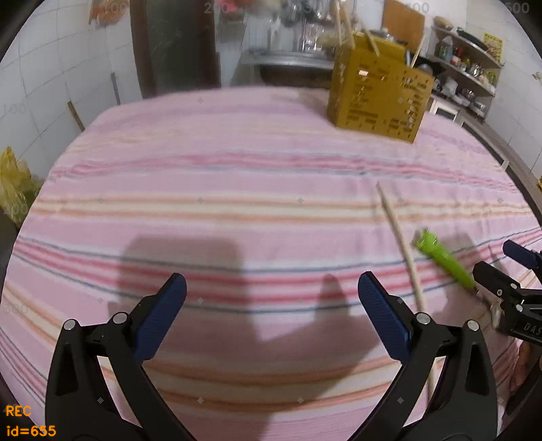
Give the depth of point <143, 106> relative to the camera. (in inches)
13.1 inches.
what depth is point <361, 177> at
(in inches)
8.2 inches.
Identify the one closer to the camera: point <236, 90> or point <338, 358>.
Point <338, 358>.
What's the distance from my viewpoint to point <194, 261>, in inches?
5.5 inches.
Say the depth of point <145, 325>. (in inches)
2.4 inches.
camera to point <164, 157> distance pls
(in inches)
8.5 inches.
